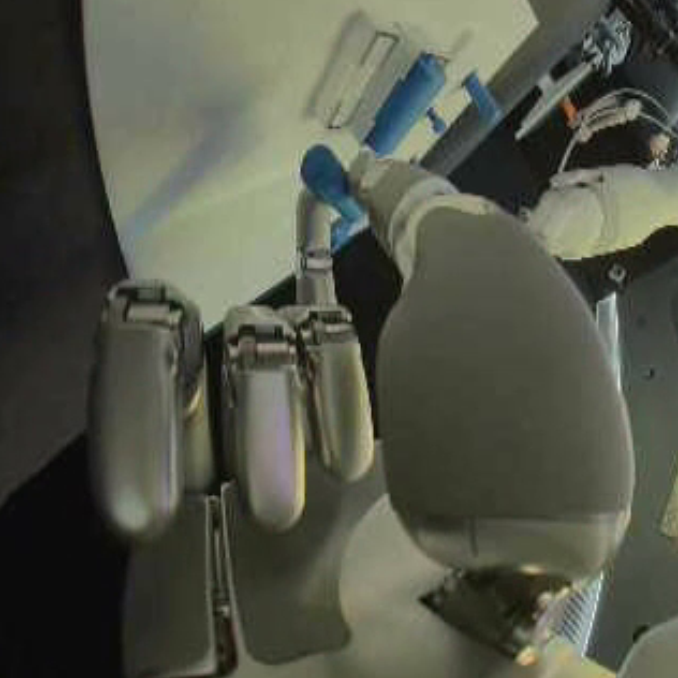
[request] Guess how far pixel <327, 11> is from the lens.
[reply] 9.1 cm
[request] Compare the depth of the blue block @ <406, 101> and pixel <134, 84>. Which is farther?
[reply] the blue block @ <406, 101>
